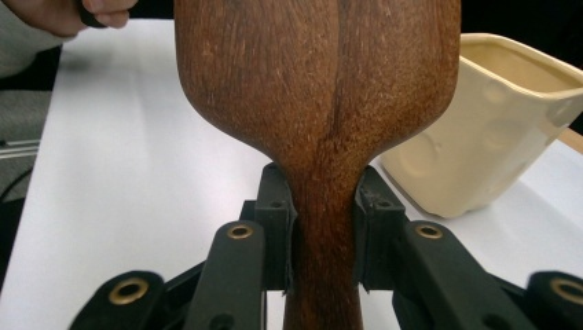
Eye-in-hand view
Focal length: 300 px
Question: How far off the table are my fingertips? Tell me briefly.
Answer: The drop is 3.4 inches.

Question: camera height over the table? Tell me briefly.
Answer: It's 6.6 inches up.

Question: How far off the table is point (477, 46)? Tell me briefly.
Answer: It's 4.0 inches up.

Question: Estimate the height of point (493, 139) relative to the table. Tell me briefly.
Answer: It's 3.1 inches up.

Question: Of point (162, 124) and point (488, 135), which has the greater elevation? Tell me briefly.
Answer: Point (488, 135) is higher.

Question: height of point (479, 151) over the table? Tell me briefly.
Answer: It's 2.8 inches up.

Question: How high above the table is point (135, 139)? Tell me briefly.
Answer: It's 0.0 inches up.

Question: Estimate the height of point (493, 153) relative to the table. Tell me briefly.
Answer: Its height is 2.8 inches.

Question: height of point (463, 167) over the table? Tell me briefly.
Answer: It's 2.2 inches up.

